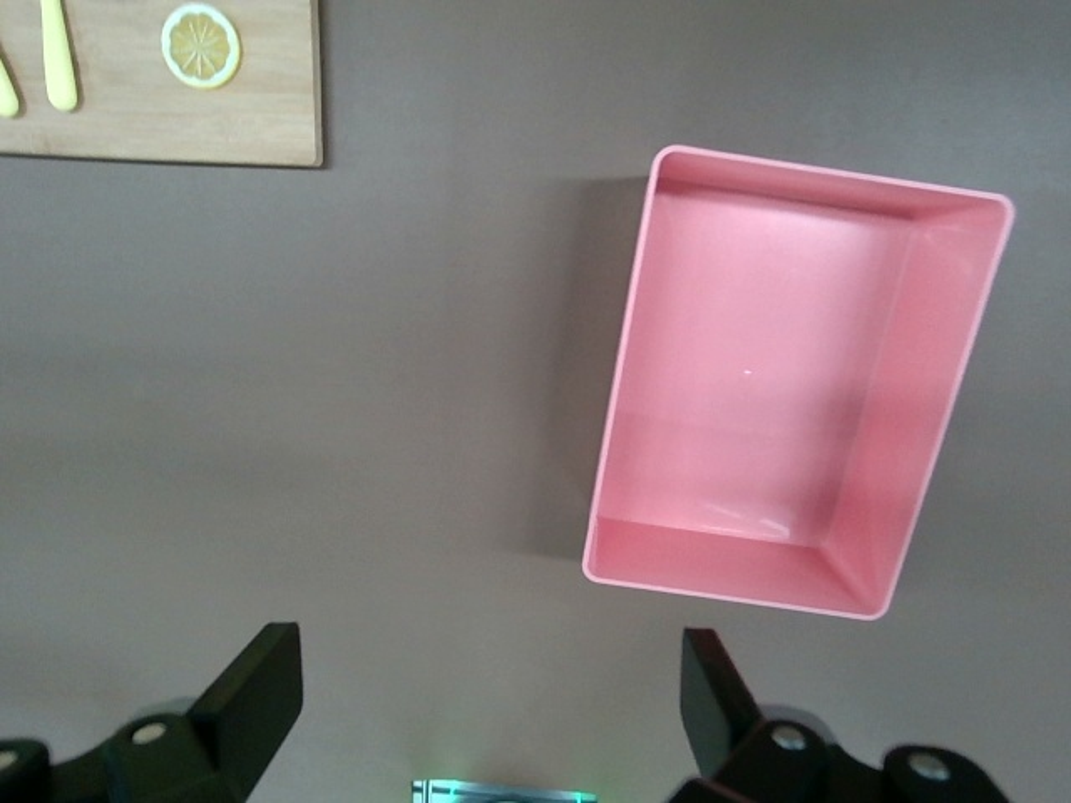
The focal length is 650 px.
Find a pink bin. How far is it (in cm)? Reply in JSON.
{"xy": [809, 300], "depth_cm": 54.0}
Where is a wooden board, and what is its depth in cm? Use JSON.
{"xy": [136, 112], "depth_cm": 50.8}
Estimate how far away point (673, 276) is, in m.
0.54
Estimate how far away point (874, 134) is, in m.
0.51
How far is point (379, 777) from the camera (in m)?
0.68
